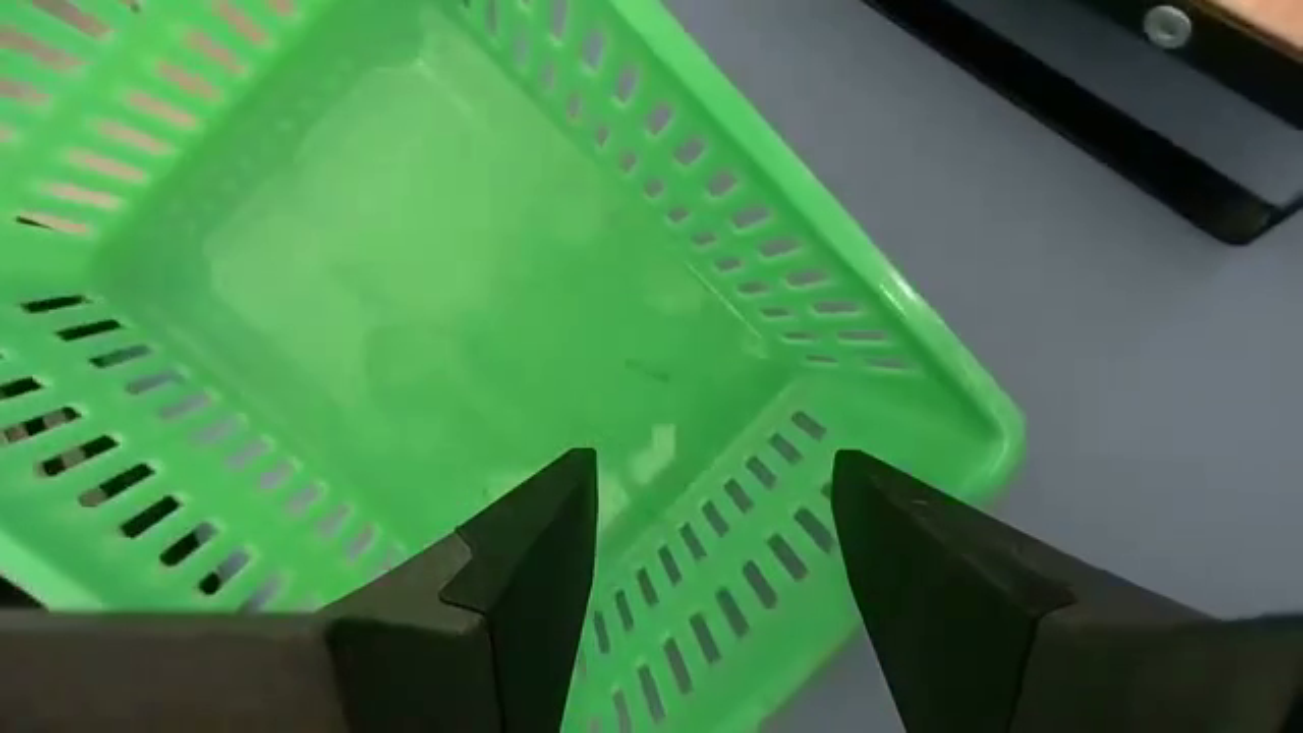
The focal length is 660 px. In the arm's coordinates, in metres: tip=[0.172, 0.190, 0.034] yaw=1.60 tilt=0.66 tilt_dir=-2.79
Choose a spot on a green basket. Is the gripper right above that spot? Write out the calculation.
Green basket: at (512, 347)
Where the gripper would land: (743, 503)
Error right in the image ≈ -0.059 m
Error up in the image ≈ 0.042 m
Image right, in the arm's axes = (cos(yaw), sin(yaw)) = (cos(1.60), sin(1.60)) = (-0.029, 1.000)
Image up, in the arm's axes = (-sin(yaw), cos(yaw)) = (-1.000, -0.029)
Move = error right · image right + error up · image up = -0.059 · (-0.029, 1.000) + 0.042 · (-1.000, -0.029) = (-0.040, -0.060) m
Target = tip + move = (0.172, 0.190) + (-0.040, -0.060) = (0.132, 0.130) m
Length of the move = √((-0.040)² + (-0.060)²) = 0.072 m
Lined up (within 0.02 m)? 0.072 ≥ 0.02, so no
